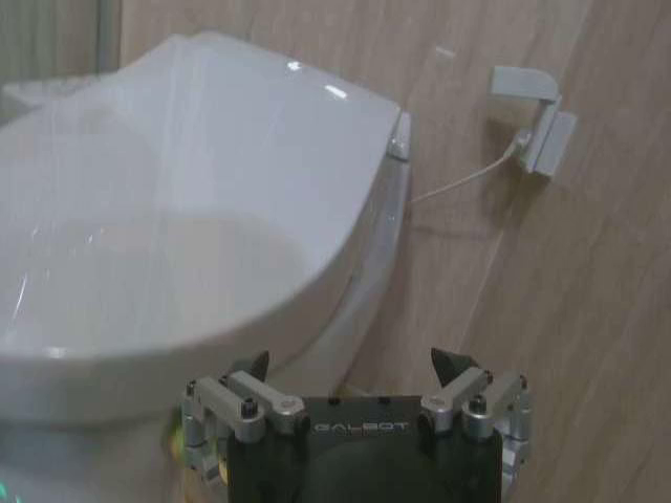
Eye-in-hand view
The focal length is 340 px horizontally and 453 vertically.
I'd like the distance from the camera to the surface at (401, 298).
0.880 m.
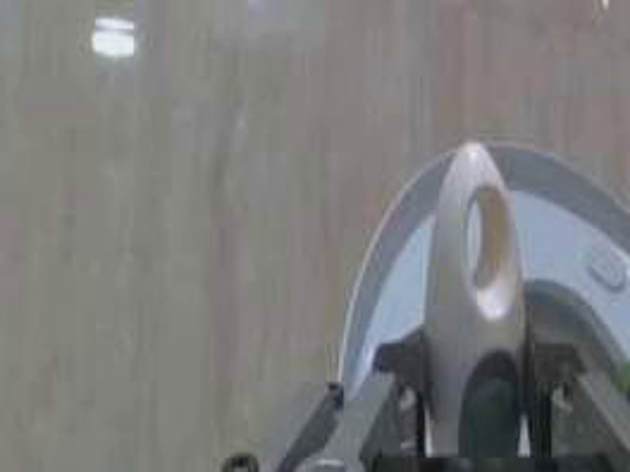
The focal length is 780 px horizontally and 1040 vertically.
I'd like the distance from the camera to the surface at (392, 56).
0.945 m.
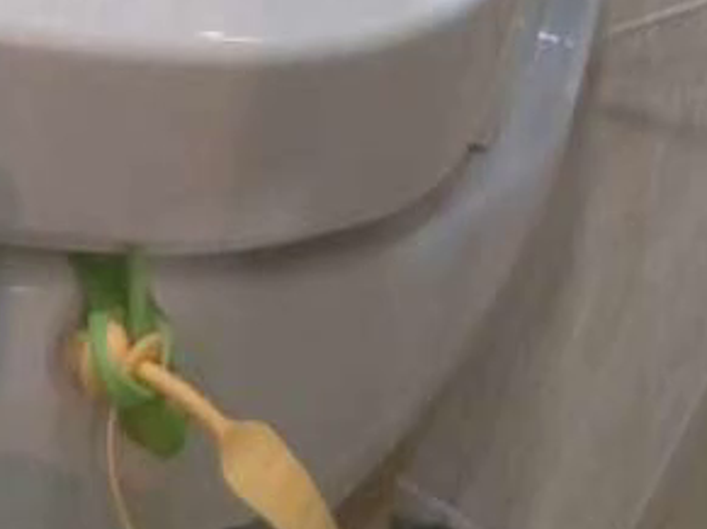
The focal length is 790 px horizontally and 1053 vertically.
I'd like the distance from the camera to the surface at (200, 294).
0.212 m.
